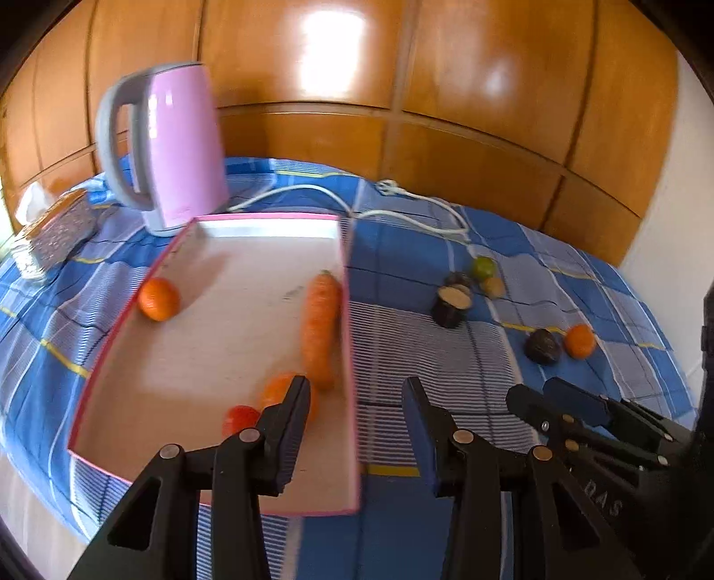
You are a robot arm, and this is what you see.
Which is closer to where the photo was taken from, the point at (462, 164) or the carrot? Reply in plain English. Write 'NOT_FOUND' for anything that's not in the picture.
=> I'd say the carrot.
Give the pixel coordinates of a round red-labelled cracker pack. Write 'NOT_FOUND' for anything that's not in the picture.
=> NOT_FOUND
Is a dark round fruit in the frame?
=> Yes.
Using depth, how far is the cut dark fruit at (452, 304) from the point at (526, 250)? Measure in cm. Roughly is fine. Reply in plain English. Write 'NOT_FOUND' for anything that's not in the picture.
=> ~28 centimetres
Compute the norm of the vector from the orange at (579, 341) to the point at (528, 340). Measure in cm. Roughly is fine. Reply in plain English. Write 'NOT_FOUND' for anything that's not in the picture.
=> Looks like 7 centimetres.
